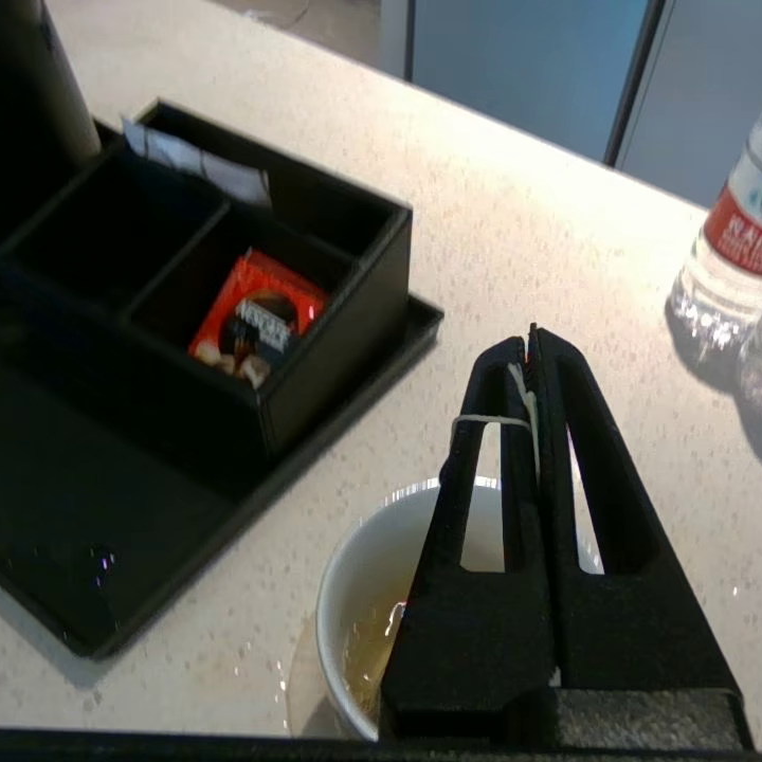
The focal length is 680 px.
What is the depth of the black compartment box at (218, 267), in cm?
35.1
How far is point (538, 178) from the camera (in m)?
0.519
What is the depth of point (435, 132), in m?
0.544
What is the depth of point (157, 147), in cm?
34.4
